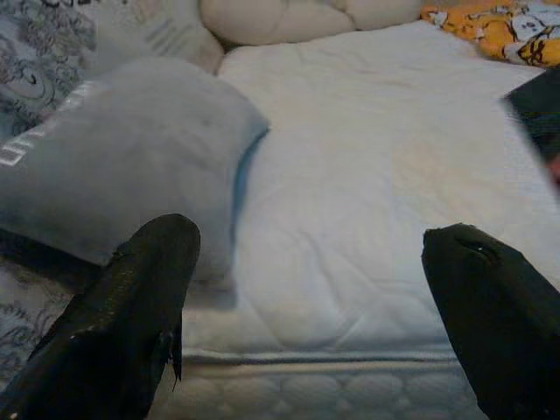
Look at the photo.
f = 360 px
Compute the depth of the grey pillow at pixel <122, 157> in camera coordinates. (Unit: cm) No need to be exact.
I'd estimate 35 cm.
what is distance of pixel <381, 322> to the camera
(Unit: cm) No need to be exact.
37 cm.
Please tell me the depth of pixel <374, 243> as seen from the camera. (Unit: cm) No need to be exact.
Close to 41 cm.
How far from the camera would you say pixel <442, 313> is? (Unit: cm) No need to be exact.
About 9 cm from the camera.
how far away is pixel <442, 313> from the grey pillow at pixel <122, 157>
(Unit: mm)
Looks like 331 mm.
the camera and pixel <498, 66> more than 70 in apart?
no
